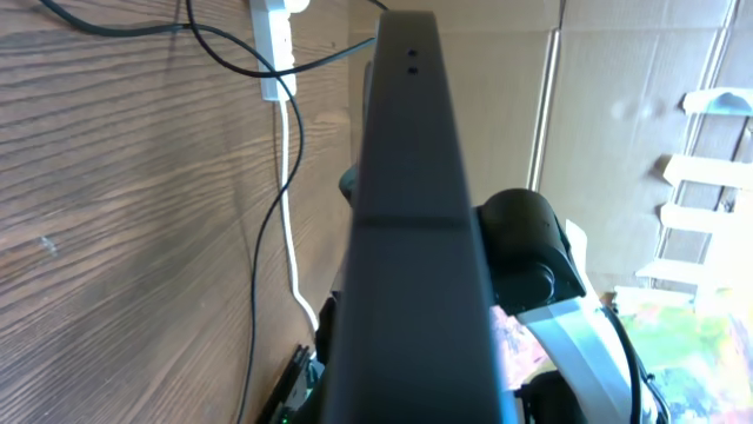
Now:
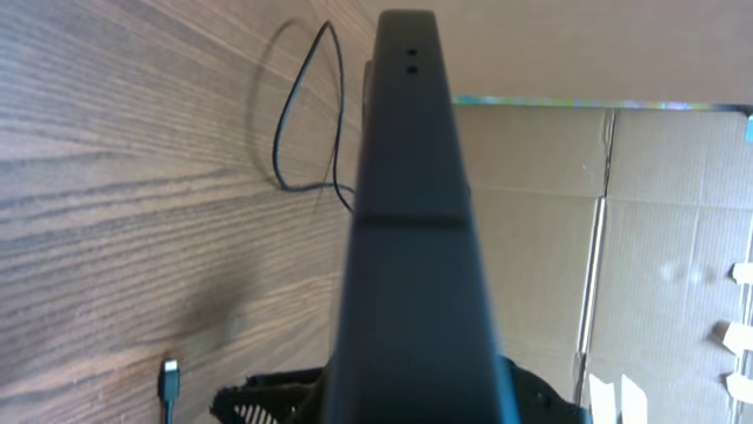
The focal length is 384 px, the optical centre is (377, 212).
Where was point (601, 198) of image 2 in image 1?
[555, 31]
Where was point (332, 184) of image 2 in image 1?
[192, 25]
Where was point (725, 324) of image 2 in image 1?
[667, 157]
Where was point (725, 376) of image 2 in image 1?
[659, 207]
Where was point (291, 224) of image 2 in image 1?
[123, 88]
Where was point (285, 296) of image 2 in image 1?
[146, 192]
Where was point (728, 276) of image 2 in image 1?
[678, 107]
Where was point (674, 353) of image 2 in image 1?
[617, 192]
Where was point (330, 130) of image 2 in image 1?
out of view
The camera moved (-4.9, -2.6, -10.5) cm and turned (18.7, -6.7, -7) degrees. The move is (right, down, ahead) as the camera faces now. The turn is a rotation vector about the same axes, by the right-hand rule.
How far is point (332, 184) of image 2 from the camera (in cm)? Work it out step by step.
Match in image 1: (192, 25)
Lens distortion: small
Without the rotation = (192, 25) rotated by (-18.7, 6.7, 7) degrees = (273, 152)
Disparity in x = 273 - 332 = -59 px
Pixels from centre = 273 - 377 = -104 px
Depth = (focal length * move right - pixels from centre * move ahead) / disparity = (384 * (-4.9) - (-104) * (-10.5)) / (-59) = (-1881.6 - 1092) / (-59) = -2973.6 / (-59) = 50.4 cm
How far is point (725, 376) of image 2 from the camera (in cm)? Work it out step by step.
Match in image 1: (659, 207)
Lens distortion: small
Without the rotation = (659, 207) rotated by (-18.7, 6.7, 7) degrees = (749, 388)
Disparity in x = 749 - 725 = 24 px
Pixels from centre = 749 - 377 = 372 px
Depth = (focal length * move right - pixels from centre * move ahead) / disparity = (384 * (-4.9) - 372 * (-10.5)) / 24 = (-1881.6 - (-3906)) / 24 = 2024.4 / 24 = 84.4 cm
